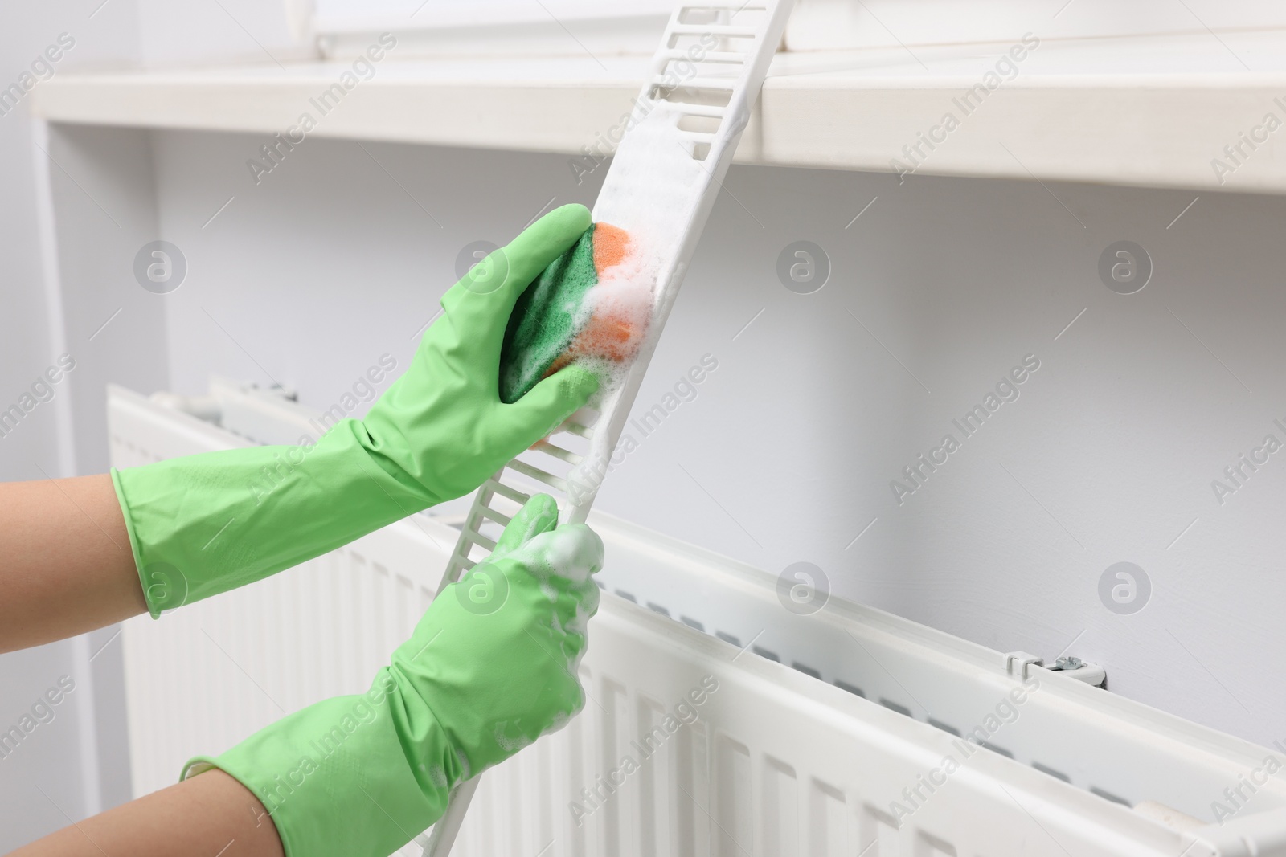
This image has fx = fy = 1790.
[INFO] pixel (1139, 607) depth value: 0.792 meters
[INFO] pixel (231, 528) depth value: 0.835 meters
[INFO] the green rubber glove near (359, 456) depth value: 0.828 meters
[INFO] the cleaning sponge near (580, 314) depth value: 0.784 meters
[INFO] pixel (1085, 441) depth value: 0.801 meters
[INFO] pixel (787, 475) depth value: 0.936 meters
